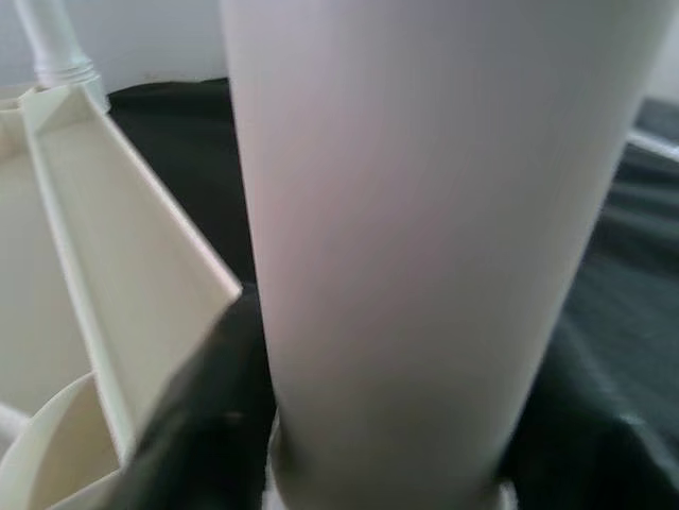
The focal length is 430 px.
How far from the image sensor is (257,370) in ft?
0.20

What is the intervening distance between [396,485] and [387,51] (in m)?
0.06

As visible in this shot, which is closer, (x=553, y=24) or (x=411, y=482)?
(x=553, y=24)

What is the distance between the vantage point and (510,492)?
0.212 feet

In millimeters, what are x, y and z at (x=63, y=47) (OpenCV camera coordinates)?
(-220, -160, 344)

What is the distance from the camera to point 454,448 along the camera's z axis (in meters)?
0.06

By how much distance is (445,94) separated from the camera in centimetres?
4.1

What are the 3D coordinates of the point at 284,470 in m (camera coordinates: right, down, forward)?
(-0.008, 0.035, 0.068)

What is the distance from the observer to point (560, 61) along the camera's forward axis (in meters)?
0.04

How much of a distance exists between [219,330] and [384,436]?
0.03 metres

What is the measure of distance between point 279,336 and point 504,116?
0.121 ft

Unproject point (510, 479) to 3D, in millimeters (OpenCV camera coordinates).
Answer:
(25, 33, 62)

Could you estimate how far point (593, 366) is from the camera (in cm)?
5.8

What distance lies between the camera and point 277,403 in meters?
0.06

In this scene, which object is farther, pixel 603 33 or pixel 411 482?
pixel 411 482

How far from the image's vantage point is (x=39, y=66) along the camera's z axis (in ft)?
1.12

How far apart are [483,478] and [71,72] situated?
418mm

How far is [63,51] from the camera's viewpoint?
1.130 feet

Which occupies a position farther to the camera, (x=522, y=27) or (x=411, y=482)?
(x=411, y=482)
